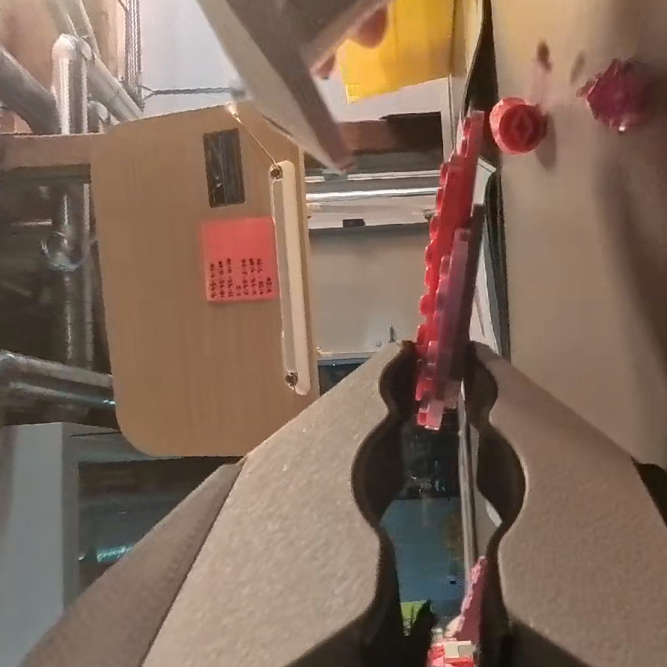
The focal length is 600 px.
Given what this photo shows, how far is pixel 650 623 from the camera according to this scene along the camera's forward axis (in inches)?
2.40

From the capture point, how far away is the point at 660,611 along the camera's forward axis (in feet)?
0.204

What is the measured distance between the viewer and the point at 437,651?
315 millimetres

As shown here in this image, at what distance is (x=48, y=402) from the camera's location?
3.611 metres

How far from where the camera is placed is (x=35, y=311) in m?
4.005

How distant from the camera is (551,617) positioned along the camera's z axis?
0.064 m
